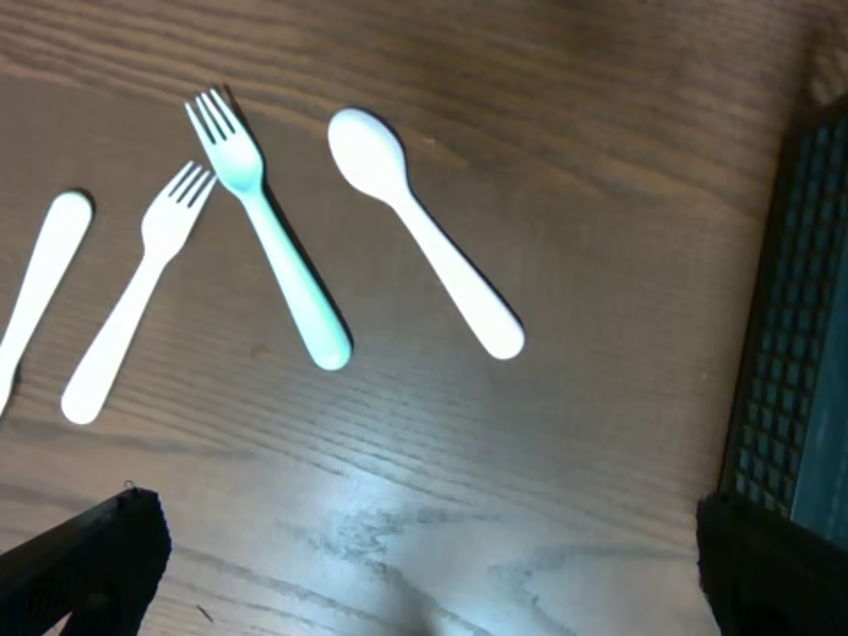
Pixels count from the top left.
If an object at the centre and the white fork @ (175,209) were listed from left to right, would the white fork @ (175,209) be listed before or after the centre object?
before
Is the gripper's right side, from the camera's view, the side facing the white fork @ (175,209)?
no
